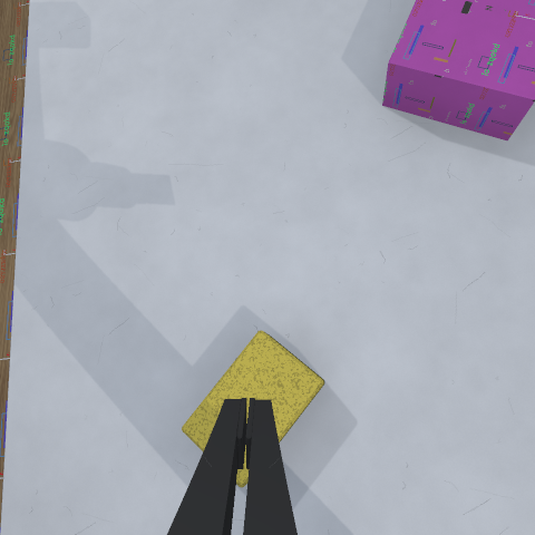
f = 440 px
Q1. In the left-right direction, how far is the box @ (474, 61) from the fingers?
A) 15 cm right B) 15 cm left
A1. A) 15 cm right

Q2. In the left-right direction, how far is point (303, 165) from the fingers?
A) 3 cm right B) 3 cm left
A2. A) 3 cm right

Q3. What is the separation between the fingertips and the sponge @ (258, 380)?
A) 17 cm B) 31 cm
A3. A) 17 cm

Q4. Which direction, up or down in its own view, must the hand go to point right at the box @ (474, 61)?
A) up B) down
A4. A) up

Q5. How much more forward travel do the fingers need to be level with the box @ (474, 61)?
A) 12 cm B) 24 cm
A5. B) 24 cm

